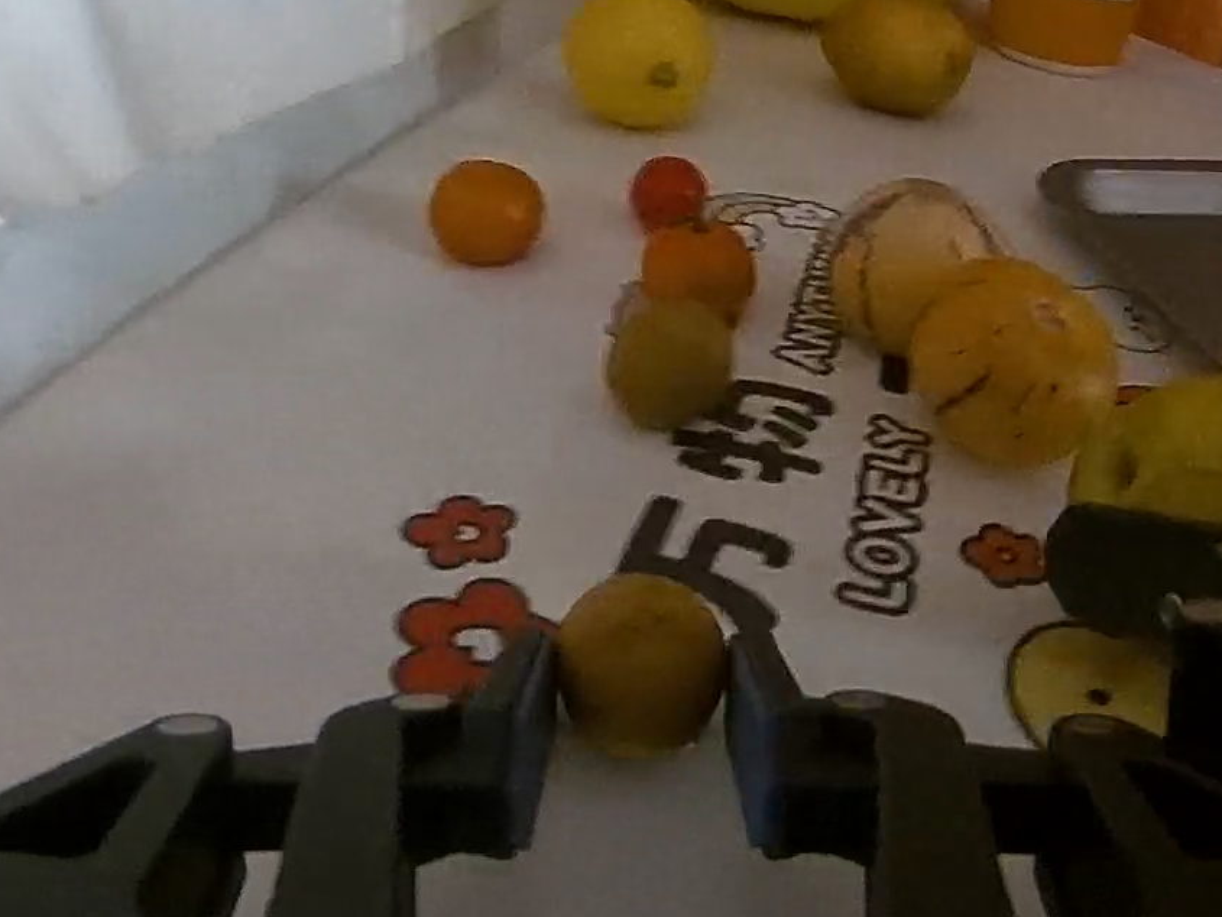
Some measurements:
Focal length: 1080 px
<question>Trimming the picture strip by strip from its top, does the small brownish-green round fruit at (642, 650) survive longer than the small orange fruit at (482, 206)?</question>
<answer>Yes</answer>
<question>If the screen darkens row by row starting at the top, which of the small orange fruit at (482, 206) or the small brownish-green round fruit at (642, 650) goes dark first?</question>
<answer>The small orange fruit</answer>
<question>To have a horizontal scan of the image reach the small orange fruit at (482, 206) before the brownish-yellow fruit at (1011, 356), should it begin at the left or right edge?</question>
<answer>Left</answer>
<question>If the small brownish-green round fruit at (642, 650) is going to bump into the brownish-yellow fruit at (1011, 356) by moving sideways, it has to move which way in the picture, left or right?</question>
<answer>Right</answer>
